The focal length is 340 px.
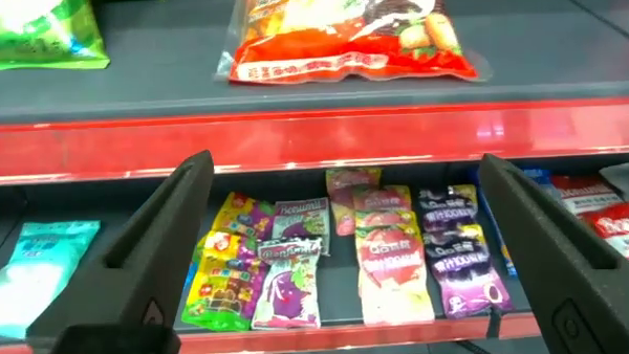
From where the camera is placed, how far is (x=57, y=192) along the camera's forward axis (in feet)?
2.365

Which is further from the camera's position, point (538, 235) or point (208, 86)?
point (208, 86)

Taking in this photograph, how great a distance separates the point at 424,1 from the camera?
23.0 cm

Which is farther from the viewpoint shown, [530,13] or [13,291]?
[13,291]

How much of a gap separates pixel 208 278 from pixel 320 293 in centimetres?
18.5

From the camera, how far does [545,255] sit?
87 mm

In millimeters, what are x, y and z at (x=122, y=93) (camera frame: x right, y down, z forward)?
(-137, -60, 251)

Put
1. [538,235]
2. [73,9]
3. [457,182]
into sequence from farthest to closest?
[457,182], [73,9], [538,235]

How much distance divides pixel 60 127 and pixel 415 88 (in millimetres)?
241

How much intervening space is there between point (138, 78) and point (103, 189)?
0.556 meters

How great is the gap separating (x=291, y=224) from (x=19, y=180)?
442 mm

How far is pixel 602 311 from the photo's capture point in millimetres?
69

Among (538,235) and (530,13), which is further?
(530,13)

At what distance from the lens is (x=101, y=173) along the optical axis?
0.789 ft

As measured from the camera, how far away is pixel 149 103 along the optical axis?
24.0 cm

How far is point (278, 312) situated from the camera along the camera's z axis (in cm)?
52.9

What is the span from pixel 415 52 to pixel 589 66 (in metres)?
0.140

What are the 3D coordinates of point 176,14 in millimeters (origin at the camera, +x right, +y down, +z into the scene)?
(-138, -163, 350)

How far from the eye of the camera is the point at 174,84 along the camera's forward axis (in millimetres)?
255

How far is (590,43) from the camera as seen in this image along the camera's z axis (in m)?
0.285

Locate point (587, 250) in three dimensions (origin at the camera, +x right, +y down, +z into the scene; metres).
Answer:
(0.066, 0.018, 0.082)

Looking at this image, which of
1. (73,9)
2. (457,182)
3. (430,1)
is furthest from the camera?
(457,182)

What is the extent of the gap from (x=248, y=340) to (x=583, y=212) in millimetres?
635
